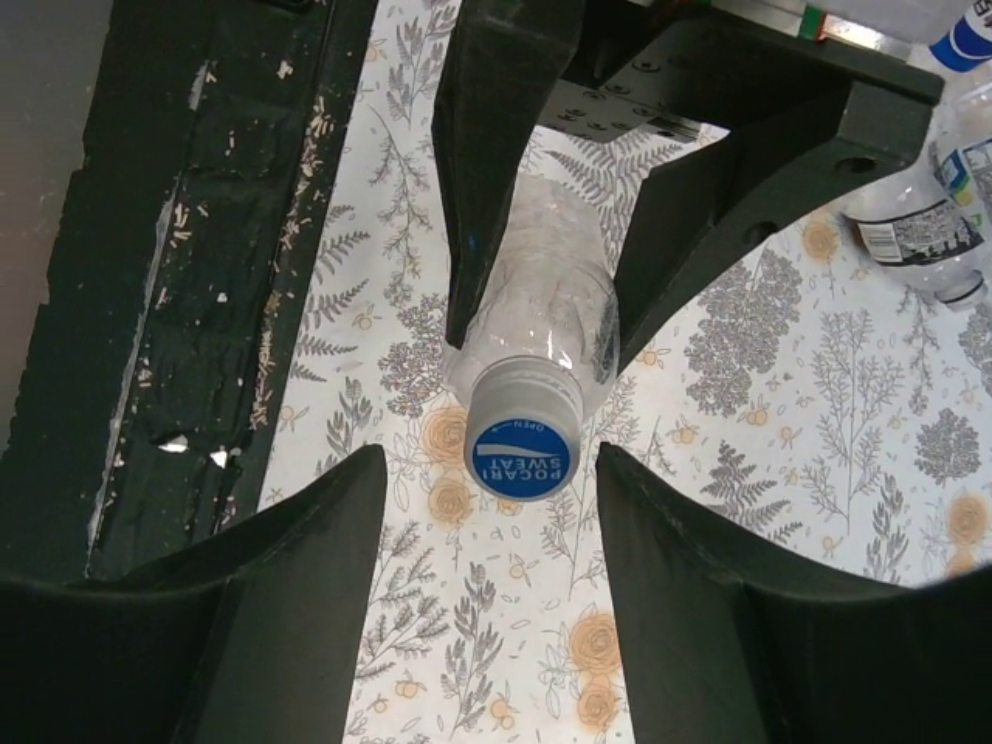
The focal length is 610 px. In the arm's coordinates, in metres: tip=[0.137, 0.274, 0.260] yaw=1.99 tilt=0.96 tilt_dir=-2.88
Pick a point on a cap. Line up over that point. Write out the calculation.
Cap: at (524, 409)
Spot straight below the gripper: (488, 456)
Error right in the picture ≈ 0.007 m
Error up in the picture ≈ 0.011 m
Picture right, in the arm's axes = (cos(yaw), sin(yaw)) = (cos(1.99), sin(1.99)) = (-0.407, 0.913)
Picture up, in the arm's axes = (-sin(yaw), cos(yaw)) = (-0.913, -0.407)
Move = error right * picture right + error up * picture up = 0.007 * (-0.407, 0.913) + 0.011 * (-0.913, -0.407) = (-0.013, 0.002) m
Goal = tip + move = (0.137, 0.274) + (-0.013, 0.002) = (0.124, 0.276) m
Distance to move = sqrt((-0.013)^2 + 0.002^2) = 0.013 m
Lined up already (within 0.02 m)? 0.013 < 0.02, so yes
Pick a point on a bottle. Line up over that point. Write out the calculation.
Bottle: at (532, 372)
Spot straight below the gripper: (488, 456)
Error right in the picture ≈ 0.012 m
Error up in the picture ≈ 0.021 m
Picture right, in the arm's axes = (cos(yaw), sin(yaw)) = (cos(1.99), sin(1.99)) = (-0.407, 0.913)
Picture up, in the arm's axes = (-sin(yaw), cos(yaw)) = (-0.913, -0.407)
Move = error right * picture right + error up * picture up = 0.012 * (-0.407, 0.913) + 0.021 * (-0.913, -0.407) = (-0.024, 0.002) m
Goal = tip + move = (0.137, 0.274) + (-0.024, 0.002) = (0.113, 0.276) m
Distance to move = sqrt((-0.024)^2 + 0.002^2) = 0.024 m
Lined up already (within 0.02 m)? 0.024 >= 0.02, so no
